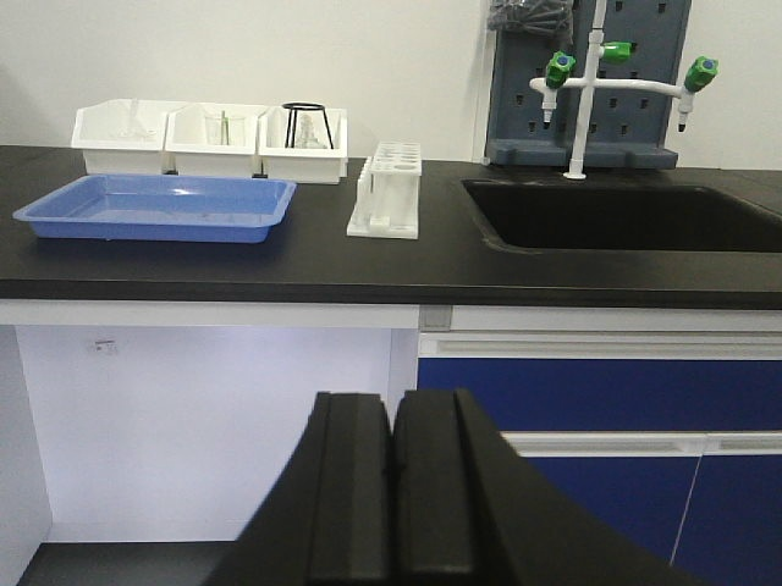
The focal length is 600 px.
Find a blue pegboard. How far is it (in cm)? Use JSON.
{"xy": [628, 127], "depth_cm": 134.8}
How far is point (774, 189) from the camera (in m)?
1.22
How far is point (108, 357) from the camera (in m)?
1.10
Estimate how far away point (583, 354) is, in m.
0.74
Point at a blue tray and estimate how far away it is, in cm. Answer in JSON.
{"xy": [99, 206], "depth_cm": 92.1}
